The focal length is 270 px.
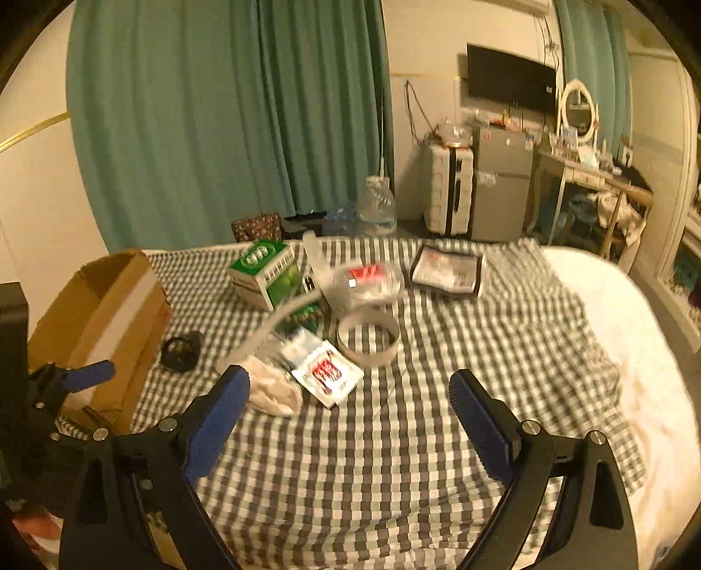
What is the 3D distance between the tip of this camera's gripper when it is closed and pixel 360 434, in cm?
16.3

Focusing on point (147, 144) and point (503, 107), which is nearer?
point (147, 144)

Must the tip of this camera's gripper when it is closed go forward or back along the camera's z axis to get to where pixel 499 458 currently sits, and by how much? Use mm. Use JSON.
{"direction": "back", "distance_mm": 67}

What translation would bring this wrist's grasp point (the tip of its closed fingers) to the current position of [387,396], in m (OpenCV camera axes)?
(0.039, 0.076, 0.151)

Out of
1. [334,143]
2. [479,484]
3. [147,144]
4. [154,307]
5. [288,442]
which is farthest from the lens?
[334,143]

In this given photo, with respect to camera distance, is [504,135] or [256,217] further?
[256,217]

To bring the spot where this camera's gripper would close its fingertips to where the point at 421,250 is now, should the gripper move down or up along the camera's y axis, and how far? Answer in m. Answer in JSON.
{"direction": "up", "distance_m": 0.106}

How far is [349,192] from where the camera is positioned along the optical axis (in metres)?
2.023

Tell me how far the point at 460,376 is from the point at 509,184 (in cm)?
172.2

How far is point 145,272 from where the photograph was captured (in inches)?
13.55

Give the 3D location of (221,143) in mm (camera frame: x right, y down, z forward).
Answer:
(-724, -842, 1225)

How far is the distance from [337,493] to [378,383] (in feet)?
0.438

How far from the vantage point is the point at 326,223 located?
165.5cm

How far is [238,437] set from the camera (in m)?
0.254

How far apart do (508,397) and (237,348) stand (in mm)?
351

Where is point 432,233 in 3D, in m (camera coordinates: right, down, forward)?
(0.554, -0.411, 1.755)

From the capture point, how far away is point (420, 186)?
1828 mm

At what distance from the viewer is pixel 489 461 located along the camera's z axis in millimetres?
68

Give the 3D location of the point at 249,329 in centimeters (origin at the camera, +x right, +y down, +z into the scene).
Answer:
(-15.4, 5.5, 38.9)

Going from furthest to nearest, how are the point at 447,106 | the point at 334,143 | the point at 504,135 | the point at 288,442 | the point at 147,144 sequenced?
1. the point at 334,143
2. the point at 447,106
3. the point at 504,135
4. the point at 147,144
5. the point at 288,442

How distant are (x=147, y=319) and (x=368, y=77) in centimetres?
193.2

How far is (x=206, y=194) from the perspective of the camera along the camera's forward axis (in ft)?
3.823

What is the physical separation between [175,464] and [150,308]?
0.412 m

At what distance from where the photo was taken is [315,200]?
209.9cm

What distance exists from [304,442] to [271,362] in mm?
119

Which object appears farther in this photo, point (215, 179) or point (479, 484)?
point (215, 179)

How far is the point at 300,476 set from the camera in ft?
0.725
